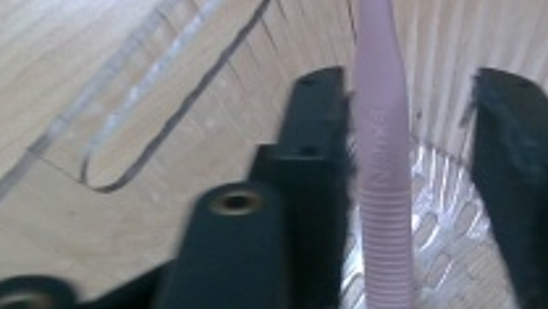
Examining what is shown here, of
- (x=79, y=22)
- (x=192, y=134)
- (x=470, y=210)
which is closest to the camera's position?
(x=470, y=210)

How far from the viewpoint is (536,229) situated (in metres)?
0.076

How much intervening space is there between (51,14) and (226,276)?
9.08 inches

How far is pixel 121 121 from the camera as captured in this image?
0.233 meters

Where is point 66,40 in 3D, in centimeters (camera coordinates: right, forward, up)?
(-8.5, 25.6, 4.8)

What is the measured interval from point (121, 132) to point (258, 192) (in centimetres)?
16.4

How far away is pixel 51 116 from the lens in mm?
241

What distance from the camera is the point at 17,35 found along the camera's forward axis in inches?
10.31

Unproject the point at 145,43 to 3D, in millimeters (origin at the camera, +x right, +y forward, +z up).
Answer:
(-52, 246, 46)

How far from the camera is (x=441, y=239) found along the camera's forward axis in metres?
0.187

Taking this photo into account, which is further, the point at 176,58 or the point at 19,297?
the point at 176,58

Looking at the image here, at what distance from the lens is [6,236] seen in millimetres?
95

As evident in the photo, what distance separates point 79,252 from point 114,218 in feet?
0.361

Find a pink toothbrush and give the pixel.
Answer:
(378, 9)

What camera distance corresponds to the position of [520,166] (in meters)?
0.081

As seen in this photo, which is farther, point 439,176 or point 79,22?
point 79,22

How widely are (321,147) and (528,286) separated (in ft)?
0.122

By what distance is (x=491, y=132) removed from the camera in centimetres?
9.4
